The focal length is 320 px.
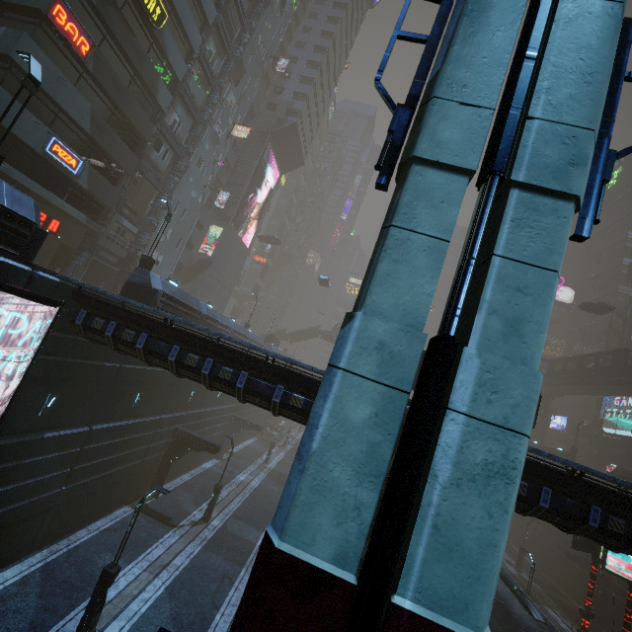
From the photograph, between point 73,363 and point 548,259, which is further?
point 73,363

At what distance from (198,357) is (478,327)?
387 inches

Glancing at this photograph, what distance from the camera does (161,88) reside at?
79.3 feet

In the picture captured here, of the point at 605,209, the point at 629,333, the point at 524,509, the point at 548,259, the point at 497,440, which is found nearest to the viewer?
the point at 497,440

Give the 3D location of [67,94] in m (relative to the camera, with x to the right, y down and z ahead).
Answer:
(-14.36, -12.81, 18.27)

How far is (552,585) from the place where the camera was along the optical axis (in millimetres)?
33969

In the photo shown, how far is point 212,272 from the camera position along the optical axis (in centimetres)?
4319

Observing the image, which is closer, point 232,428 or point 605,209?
point 232,428

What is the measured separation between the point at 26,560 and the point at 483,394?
67.8ft

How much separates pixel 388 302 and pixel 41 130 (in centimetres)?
2373

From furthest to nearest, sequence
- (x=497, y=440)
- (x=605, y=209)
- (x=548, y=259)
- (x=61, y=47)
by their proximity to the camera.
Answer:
(x=605, y=209) → (x=61, y=47) → (x=548, y=259) → (x=497, y=440)

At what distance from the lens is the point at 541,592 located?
31.1m

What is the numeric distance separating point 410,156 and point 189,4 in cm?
3225

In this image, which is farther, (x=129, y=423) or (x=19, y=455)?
(x=129, y=423)

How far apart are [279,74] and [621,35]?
5567 cm

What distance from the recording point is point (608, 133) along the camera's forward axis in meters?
3.99

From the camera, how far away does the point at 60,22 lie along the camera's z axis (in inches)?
663

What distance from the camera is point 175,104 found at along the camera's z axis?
97.6 feet

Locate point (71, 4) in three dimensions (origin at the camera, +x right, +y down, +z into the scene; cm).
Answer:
(-1343, -1712, 1736)

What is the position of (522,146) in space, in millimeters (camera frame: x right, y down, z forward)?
(2437, -1995, 3723)

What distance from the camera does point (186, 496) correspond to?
24328mm

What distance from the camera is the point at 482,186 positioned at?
3787mm

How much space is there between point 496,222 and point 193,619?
768 inches
